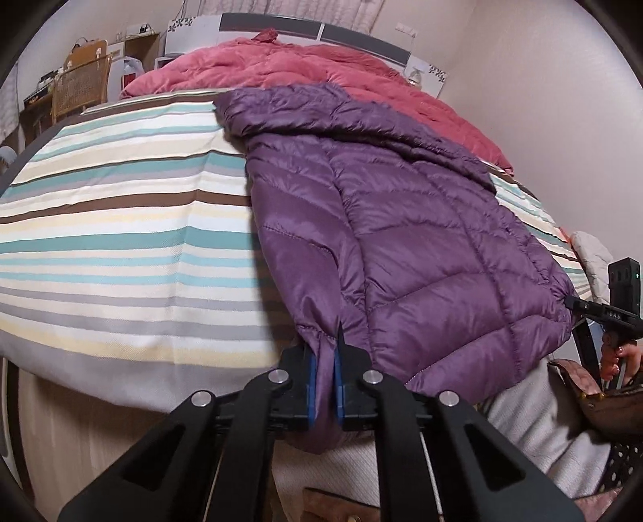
Point to the jacket, then give the depth in cm.

402,241, 18.2 cm

At what distance from the camera does the bed near 121,241 appear?

14.6 cm.

what is distance of the red quilt near 322,68 to the camera

Approximately 66.4 cm.

What's the straight distance from point 230,313 over to point 245,98?

Straight line: 29.4 cm.

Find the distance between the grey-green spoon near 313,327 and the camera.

No grey-green spoon in view, so I can't say.

If I'm looking through this camera, how far away is point 496,236?

The camera is 23.6 cm from point 496,236.

